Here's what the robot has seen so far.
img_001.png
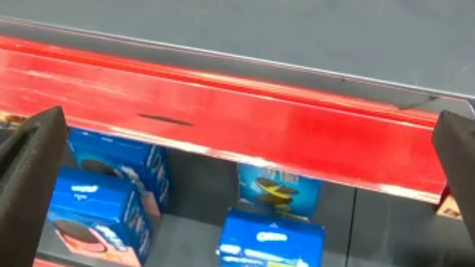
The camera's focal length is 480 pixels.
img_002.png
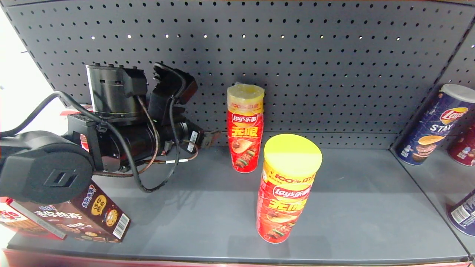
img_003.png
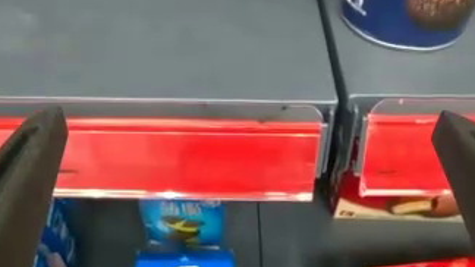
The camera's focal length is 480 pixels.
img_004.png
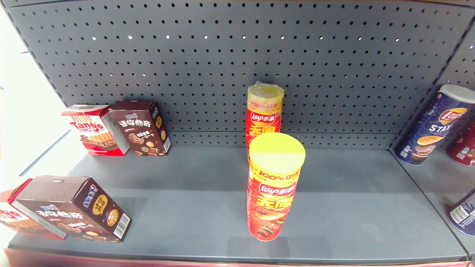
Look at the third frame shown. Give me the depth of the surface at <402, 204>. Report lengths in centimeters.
About 64.0 cm.
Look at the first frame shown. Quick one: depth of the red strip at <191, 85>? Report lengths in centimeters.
About 21.9 cm.
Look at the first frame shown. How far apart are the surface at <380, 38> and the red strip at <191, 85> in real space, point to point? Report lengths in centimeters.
About 8.9 cm.
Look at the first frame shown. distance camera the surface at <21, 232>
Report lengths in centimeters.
About 9.0 cm.
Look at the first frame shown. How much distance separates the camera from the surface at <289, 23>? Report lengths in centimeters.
About 22.9 cm.
